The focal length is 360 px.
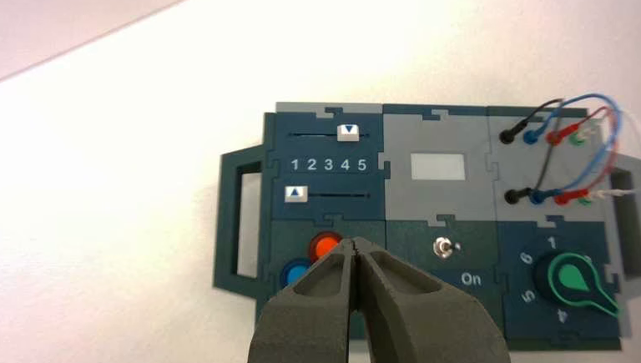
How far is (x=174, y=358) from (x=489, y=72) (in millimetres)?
484

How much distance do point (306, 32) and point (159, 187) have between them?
25.4 centimetres

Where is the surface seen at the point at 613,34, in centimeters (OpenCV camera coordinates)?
(37.3, -18.7, 45.1)

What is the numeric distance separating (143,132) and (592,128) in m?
0.47

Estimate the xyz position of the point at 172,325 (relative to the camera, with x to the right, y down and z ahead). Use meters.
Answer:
(-0.155, 0.151, 0.377)

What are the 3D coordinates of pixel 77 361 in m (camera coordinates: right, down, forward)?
(-0.250, 0.186, 0.370)

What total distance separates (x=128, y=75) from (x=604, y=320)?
54.8 cm

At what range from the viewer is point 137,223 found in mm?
400

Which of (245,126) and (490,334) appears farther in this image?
(245,126)

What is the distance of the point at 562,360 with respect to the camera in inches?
14.50

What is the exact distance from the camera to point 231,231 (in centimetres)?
31.2

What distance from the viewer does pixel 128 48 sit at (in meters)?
0.45

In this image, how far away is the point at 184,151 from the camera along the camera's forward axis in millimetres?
417

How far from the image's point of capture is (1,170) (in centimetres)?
41.3

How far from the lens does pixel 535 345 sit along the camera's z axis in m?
0.29

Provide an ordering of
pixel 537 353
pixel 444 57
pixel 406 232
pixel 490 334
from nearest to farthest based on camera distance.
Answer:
1. pixel 490 334
2. pixel 406 232
3. pixel 537 353
4. pixel 444 57

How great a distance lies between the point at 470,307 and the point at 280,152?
0.862 ft

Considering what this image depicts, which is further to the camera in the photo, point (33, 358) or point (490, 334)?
point (33, 358)

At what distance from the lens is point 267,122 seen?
1.093 ft

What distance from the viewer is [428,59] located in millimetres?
443

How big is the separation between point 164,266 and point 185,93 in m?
0.20

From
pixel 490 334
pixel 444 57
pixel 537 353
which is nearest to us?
pixel 490 334

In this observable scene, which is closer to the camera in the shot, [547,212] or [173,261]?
[547,212]
